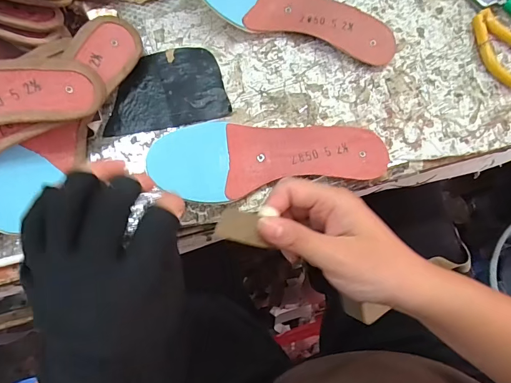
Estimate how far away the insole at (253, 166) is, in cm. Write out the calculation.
Edges: (146, 161), (389, 161)
Physical size ~ 20.8 cm
Size in pixels = 389 - 146 = 243 px
Focal length ~ 370 px
Depth = focal length * physical size / size in pixels = 370 * 20.8 / 243 = 31.7 cm
